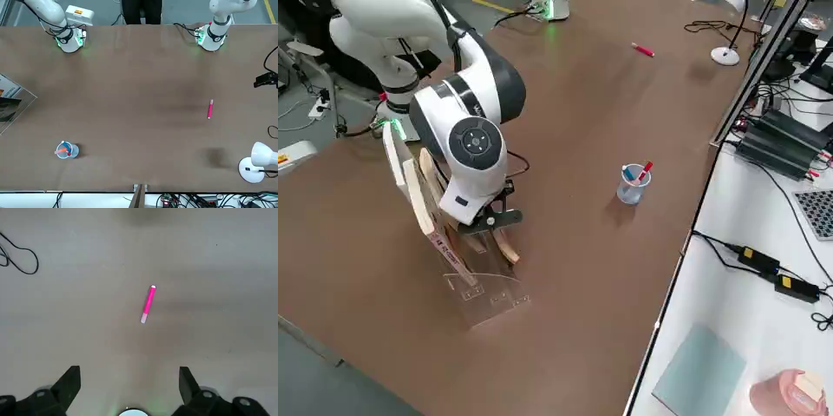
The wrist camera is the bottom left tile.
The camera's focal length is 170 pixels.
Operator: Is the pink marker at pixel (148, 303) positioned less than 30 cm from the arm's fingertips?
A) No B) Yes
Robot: A)
